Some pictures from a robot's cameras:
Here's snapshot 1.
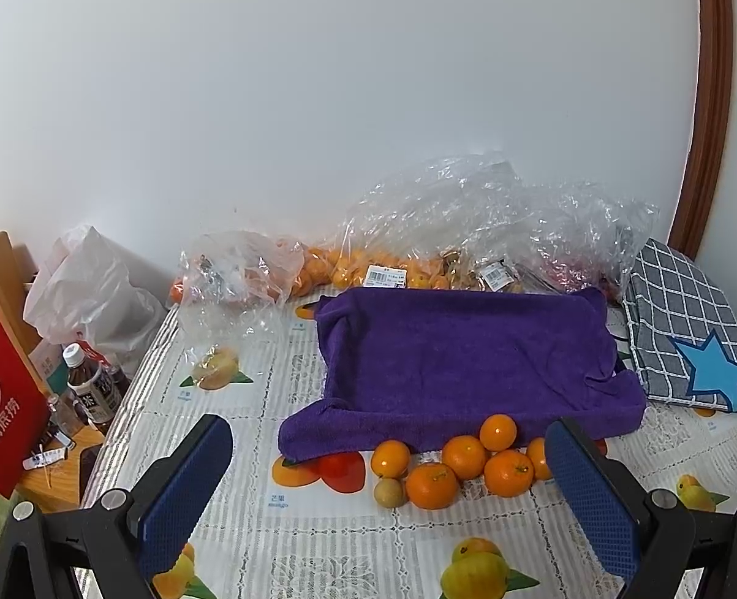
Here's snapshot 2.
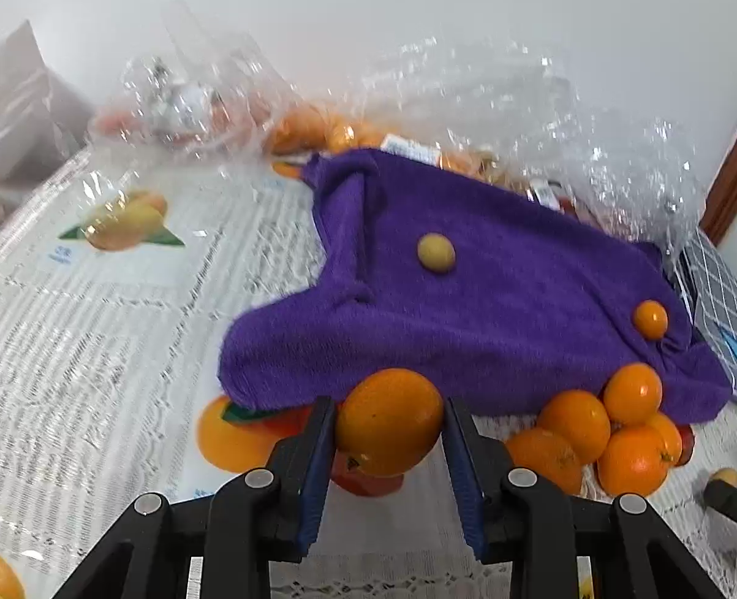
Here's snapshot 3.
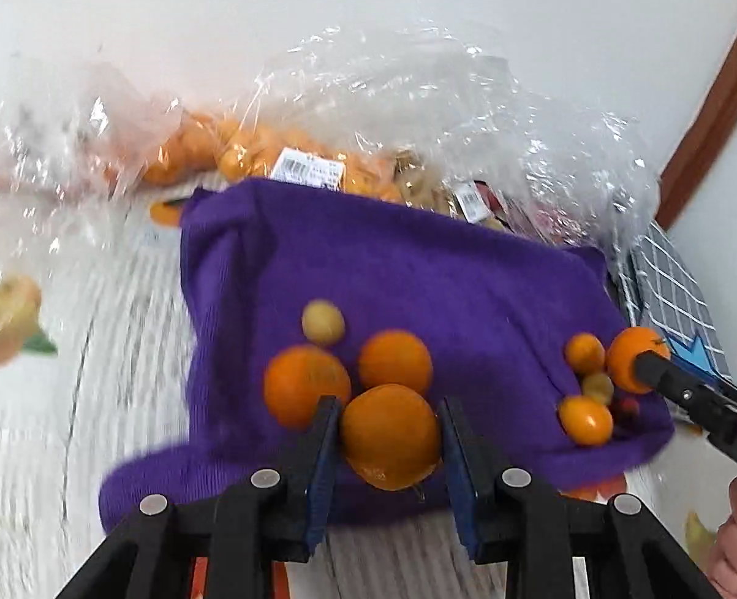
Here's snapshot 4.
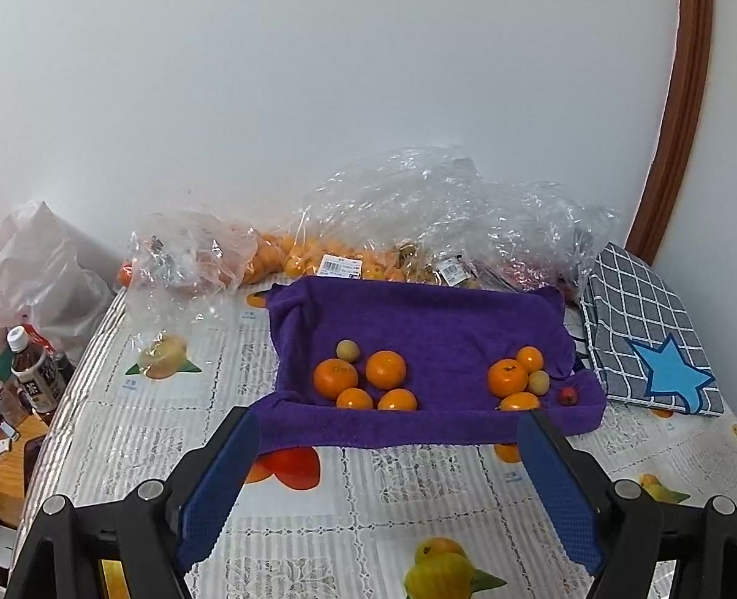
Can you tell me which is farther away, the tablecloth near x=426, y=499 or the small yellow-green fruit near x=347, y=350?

small yellow-green fruit

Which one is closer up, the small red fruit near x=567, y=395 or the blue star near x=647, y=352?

small red fruit

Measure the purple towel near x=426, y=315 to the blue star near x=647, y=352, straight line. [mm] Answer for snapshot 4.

334

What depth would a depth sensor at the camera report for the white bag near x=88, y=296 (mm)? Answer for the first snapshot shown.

465

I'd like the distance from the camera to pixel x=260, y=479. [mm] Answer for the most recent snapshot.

277

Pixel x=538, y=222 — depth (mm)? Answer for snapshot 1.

525

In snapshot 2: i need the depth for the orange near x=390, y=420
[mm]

102

